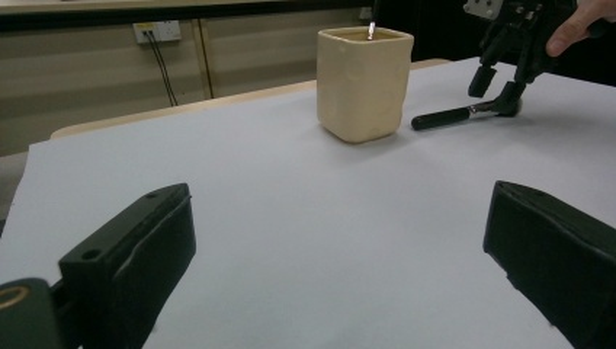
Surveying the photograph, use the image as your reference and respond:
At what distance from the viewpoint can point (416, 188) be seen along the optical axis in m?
0.283

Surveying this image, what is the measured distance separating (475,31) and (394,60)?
45.02 inches

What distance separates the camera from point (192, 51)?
137.7 cm

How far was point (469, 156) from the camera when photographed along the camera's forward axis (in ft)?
1.084

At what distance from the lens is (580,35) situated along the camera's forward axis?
323 millimetres

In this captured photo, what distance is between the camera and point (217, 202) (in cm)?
26.8

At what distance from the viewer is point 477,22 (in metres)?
1.189

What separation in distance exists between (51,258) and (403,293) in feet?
0.782

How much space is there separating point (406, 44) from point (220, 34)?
4.306 ft

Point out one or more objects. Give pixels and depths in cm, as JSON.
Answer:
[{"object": "brush", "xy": [454, 115], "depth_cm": 38.8}, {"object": "cup", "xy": [363, 82], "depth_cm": 30.8}]

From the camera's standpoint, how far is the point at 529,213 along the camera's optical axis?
7.6 centimetres

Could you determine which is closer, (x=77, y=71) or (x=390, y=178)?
(x=390, y=178)

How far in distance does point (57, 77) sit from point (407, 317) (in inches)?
57.75

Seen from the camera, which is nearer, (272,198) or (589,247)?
(589,247)

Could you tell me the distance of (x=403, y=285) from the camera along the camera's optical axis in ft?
0.648

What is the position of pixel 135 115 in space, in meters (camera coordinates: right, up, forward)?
(-0.266, 0.091, 0.483)

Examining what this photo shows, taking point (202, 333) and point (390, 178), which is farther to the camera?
point (390, 178)

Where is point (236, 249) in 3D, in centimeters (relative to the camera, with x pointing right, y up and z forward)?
(-5.1, -5.3, 22.4)
